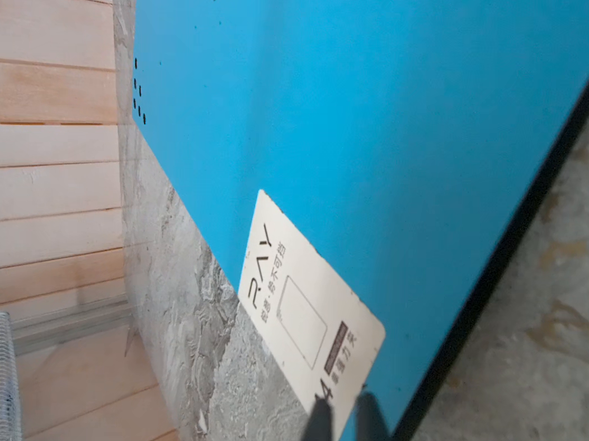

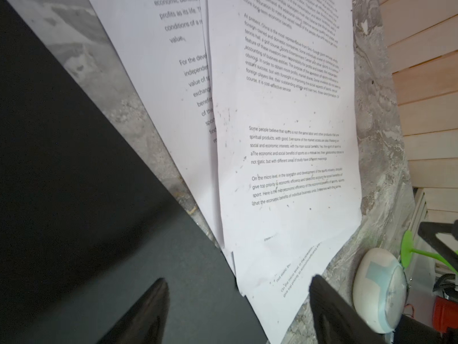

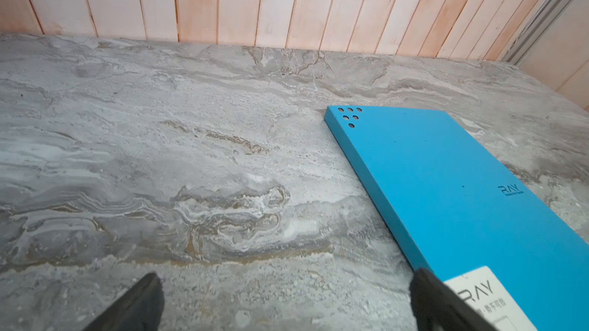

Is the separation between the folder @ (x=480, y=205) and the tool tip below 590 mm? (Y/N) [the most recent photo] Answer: Y
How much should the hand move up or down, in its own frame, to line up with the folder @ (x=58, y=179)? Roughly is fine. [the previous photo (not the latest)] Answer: Jog 46 mm up.
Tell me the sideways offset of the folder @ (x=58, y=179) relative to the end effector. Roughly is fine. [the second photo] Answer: Approximately 85 mm left.
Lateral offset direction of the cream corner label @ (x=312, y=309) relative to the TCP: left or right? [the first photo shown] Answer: I'm going with left.
